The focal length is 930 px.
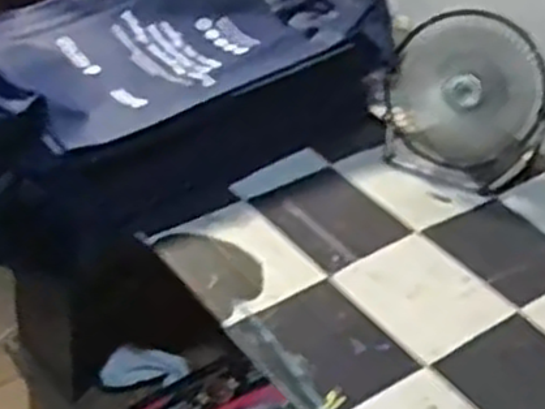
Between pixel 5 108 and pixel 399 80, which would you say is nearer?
pixel 5 108

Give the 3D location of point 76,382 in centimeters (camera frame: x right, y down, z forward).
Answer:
(-28.6, 25.9, 136.0)

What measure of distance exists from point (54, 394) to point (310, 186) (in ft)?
1.78

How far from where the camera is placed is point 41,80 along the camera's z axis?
1072mm

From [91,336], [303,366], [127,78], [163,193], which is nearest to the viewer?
[303,366]

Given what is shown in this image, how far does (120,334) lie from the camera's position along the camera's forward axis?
134.6 centimetres

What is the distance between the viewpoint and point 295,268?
974 millimetres

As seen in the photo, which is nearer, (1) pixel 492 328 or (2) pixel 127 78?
(1) pixel 492 328

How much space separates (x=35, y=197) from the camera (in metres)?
0.99

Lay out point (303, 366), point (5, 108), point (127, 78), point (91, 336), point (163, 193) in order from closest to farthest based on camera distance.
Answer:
point (303, 366) → point (5, 108) → point (163, 193) → point (127, 78) → point (91, 336)

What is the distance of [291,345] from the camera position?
0.88 m

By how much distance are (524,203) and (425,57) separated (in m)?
0.21

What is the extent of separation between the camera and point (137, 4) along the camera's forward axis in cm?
120.0

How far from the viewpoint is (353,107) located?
118.6 cm

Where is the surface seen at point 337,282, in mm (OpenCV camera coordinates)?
(64, 78, 948)

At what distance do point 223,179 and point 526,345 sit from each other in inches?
15.33

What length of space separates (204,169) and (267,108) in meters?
0.10

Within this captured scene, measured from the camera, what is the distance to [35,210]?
1004mm

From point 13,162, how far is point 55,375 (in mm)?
480

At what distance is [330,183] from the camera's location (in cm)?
108.5

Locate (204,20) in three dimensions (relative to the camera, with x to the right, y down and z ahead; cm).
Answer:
(-9.1, -24.4, 122.1)

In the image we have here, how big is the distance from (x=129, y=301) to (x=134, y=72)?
34.3 cm

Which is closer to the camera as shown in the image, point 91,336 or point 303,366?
point 303,366
